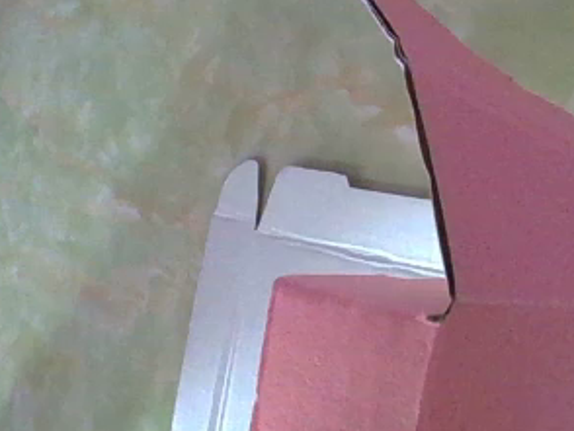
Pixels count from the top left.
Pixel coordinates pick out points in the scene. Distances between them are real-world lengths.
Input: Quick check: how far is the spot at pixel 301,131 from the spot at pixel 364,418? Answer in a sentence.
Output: It's about 0.203m.
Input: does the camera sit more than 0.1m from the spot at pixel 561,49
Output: Yes
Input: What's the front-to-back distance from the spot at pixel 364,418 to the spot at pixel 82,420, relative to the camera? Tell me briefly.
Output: By about 0.277m.
